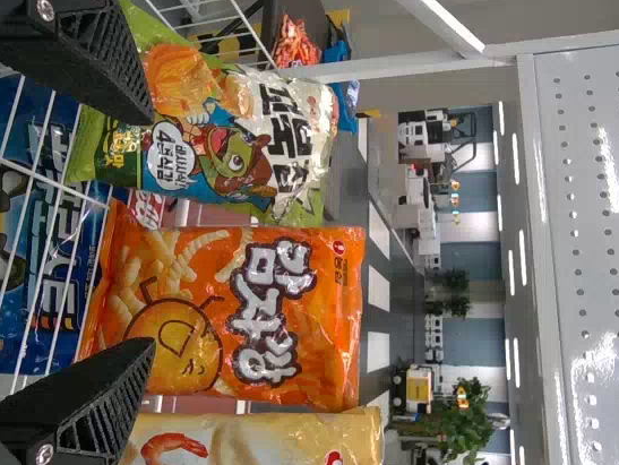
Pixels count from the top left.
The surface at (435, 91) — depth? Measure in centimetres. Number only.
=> 226.4
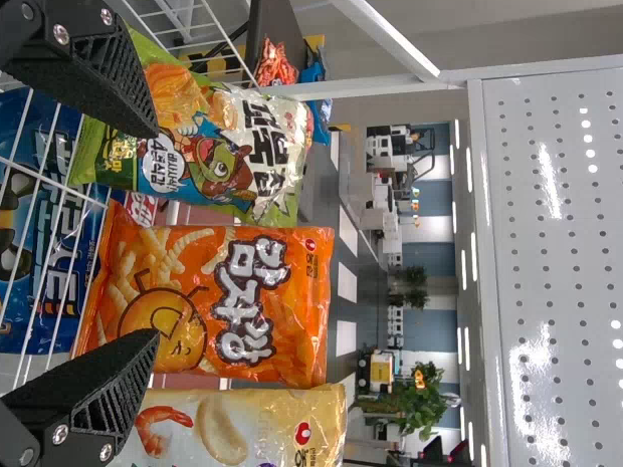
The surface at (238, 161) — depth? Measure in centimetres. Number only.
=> 39.5
